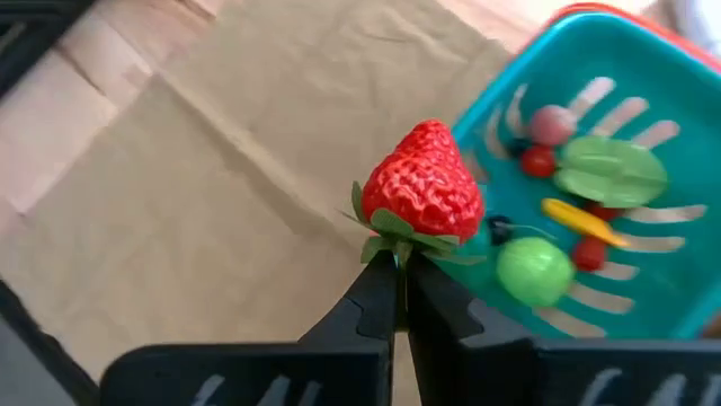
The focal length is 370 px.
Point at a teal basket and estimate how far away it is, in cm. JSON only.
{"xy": [682, 99], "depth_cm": 23.9}
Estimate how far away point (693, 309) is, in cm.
19.6
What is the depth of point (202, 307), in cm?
31.7
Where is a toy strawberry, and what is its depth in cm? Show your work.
Pixel: (423, 185)
Opposite edges: (355, 210), (475, 180)
Size in pixels = √((475 - 355)² + (210 - 180)²) = 124 px
Real size ≈ 3.7 cm
Distance = focal length × real size / size in pixels = 370 × 3.7 / 124 = 11.0 cm
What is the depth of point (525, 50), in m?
0.228
